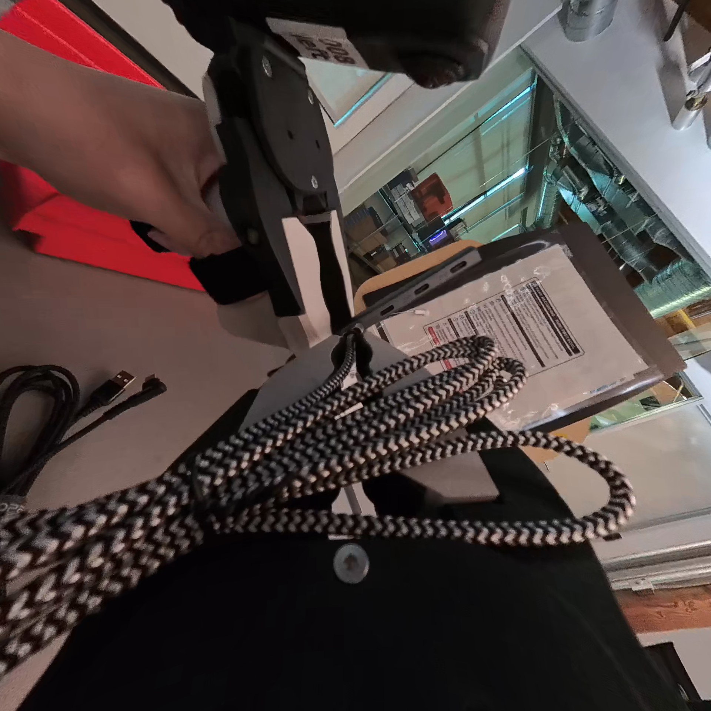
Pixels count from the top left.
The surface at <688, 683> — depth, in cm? It's roughly 214.8cm from the lens.
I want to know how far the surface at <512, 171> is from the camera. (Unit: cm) The depth is 476.9cm.
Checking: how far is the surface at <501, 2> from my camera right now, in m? It's roughly 0.089m from the lens.
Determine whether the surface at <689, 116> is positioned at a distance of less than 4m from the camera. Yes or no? yes
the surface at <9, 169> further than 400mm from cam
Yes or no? no
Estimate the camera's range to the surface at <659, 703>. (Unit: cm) The depth is 4.0cm.
